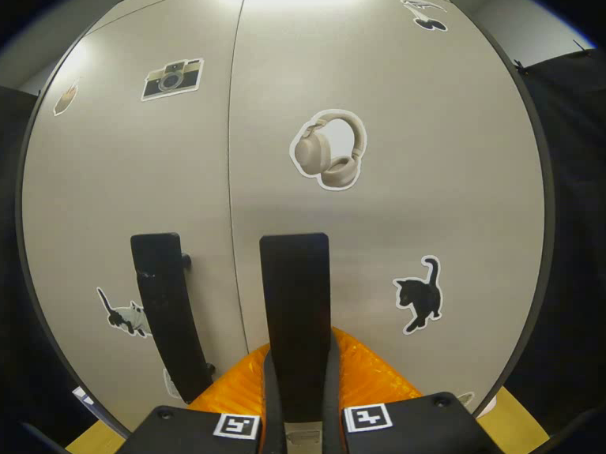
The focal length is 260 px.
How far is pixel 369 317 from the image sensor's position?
0.519 feet

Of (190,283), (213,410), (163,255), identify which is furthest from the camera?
(190,283)

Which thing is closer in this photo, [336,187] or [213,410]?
[213,410]

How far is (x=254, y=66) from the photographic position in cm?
14.4

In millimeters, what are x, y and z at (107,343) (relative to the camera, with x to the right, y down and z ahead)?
(-184, 123, 159)

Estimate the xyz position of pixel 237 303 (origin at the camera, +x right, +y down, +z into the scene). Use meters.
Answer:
(-0.044, 0.058, 0.157)

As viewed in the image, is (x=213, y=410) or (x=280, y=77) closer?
(x=213, y=410)

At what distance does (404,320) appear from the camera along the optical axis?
15.9cm

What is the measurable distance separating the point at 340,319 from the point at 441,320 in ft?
0.265

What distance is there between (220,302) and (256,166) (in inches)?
4.09

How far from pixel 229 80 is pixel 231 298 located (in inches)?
6.84

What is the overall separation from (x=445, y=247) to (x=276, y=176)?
12.5 cm

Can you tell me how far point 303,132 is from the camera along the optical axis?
148mm

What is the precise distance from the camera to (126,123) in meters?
0.145

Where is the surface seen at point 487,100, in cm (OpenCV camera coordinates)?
(15.5, -12.2, 14.3)

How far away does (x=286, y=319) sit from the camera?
0.365 feet

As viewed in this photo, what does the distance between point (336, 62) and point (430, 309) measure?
0.701ft

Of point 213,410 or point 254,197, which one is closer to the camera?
point 213,410

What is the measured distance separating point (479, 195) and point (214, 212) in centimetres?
18.6

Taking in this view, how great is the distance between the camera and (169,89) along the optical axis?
144mm

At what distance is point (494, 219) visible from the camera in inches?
5.98

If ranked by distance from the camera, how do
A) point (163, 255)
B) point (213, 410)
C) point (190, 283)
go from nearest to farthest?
point (213, 410)
point (163, 255)
point (190, 283)

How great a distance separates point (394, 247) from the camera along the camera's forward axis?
154mm
